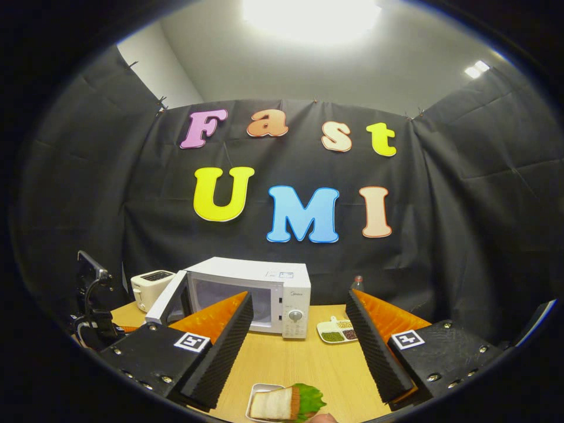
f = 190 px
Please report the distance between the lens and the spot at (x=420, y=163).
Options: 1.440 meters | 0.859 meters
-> 0.859 meters
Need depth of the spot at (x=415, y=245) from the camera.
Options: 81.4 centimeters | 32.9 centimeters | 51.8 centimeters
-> 81.4 centimeters
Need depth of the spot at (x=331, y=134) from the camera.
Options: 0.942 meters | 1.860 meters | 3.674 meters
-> 0.942 meters
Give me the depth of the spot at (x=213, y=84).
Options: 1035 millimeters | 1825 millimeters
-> 1825 millimeters
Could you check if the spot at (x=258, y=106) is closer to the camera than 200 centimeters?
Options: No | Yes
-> Yes
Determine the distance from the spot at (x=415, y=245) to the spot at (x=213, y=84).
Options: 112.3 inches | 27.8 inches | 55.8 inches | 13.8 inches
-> 112.3 inches
